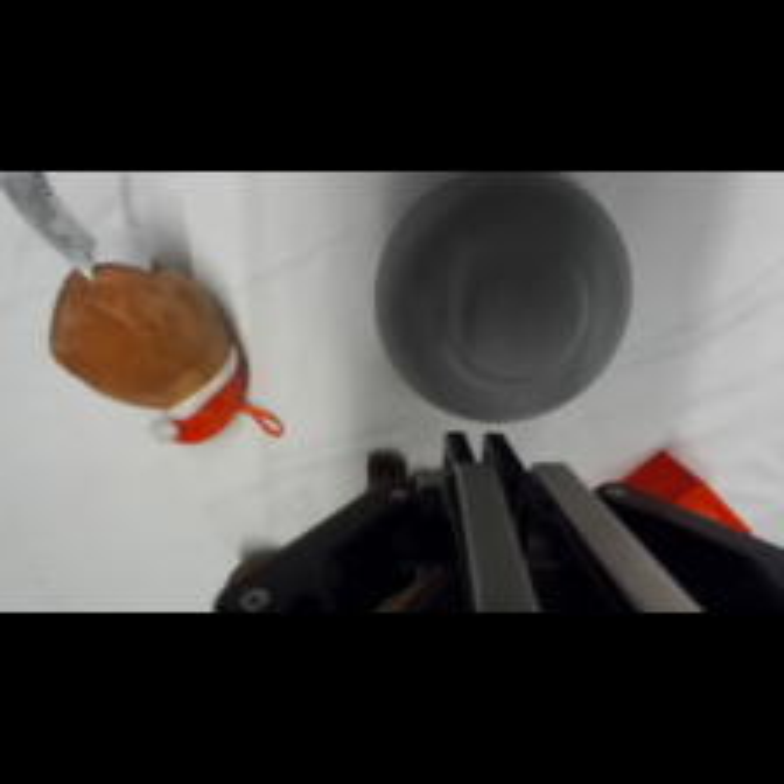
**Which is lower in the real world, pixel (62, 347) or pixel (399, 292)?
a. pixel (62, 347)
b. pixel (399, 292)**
b

